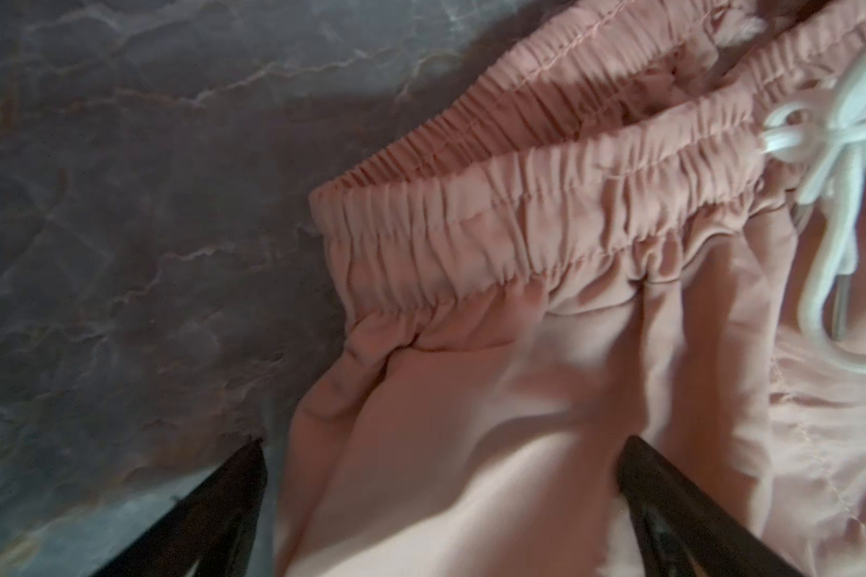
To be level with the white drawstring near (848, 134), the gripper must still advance 3.9 cm.
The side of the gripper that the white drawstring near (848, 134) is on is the right.
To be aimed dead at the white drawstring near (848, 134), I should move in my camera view up.
